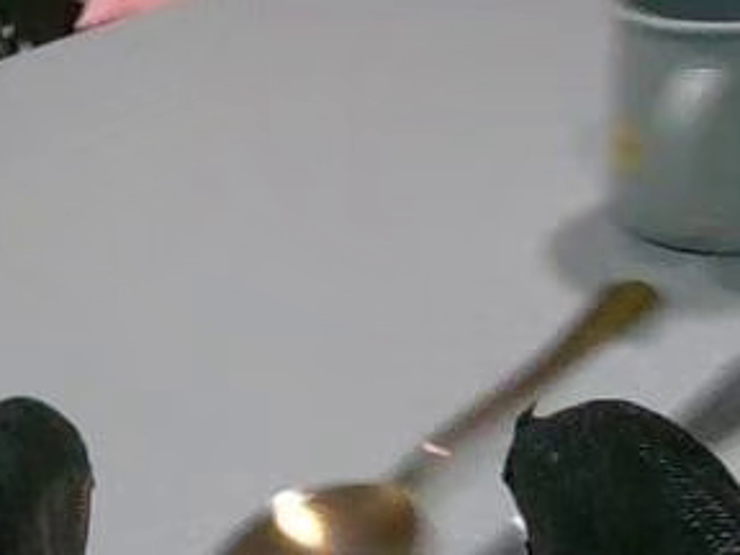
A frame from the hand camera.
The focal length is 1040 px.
Q1. So how far away from us is the spoon at (353, 540) in this picture (centimetres)?
A1. 24.1 cm

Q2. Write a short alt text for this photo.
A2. A shiny spoon lies on a table near a cup, with two dark gripper fingers at the bottom edge.

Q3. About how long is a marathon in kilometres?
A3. A marathon is about 42.2 kilometres long.

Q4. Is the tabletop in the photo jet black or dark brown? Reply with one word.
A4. Neither

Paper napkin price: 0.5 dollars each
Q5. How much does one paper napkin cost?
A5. One paper napkin costs 0.5 dollars.

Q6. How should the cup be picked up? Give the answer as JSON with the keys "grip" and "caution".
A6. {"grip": "hold it gently around the sides", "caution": "keep it upright in case there is liquid inside"}

